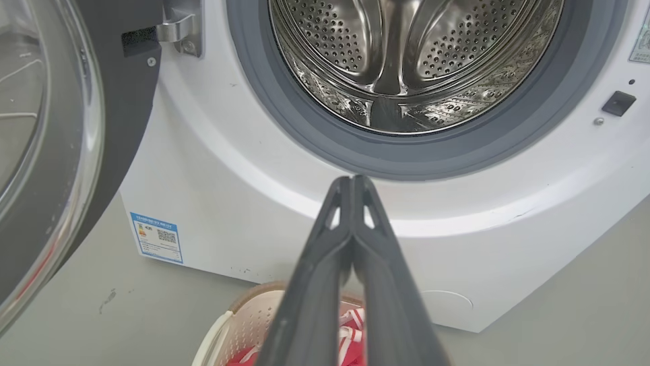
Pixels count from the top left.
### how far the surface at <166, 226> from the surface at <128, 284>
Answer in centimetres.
15.6

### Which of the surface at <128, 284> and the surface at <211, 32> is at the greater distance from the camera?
surface at <128, 284>

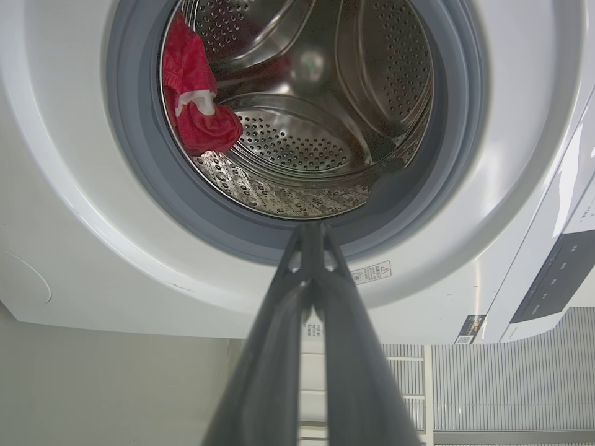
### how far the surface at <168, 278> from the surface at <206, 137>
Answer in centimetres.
23.6

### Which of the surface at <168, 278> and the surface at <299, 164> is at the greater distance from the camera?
surface at <299, 164>

